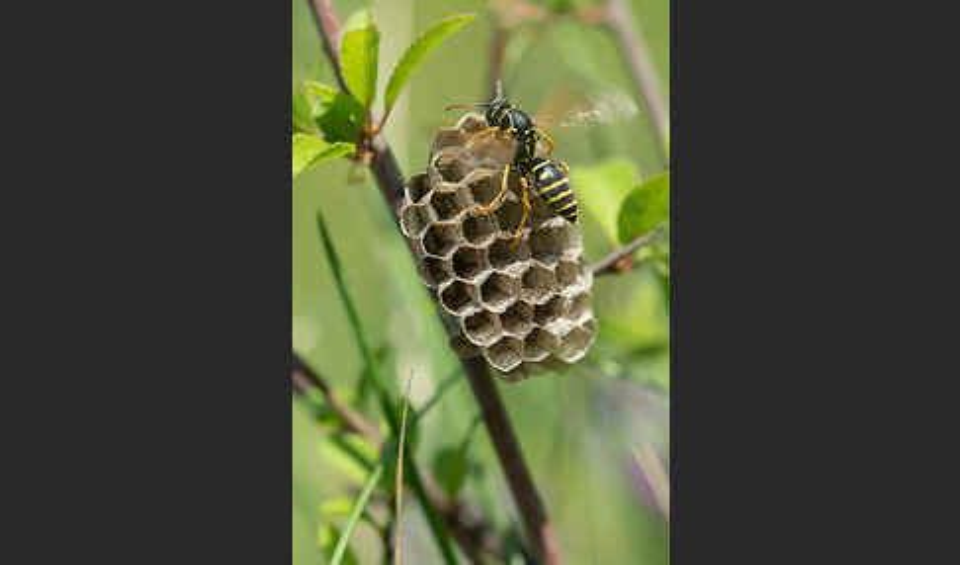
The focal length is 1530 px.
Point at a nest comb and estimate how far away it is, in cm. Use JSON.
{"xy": [486, 261], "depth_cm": 16.5}
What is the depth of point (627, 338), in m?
0.22
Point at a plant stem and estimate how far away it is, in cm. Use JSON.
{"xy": [334, 402], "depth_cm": 19.6}
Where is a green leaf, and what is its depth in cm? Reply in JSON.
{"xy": [419, 54], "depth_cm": 16.6}
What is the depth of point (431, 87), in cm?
18.4
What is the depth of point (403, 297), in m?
0.21
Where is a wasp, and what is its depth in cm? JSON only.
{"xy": [526, 161], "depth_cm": 17.0}
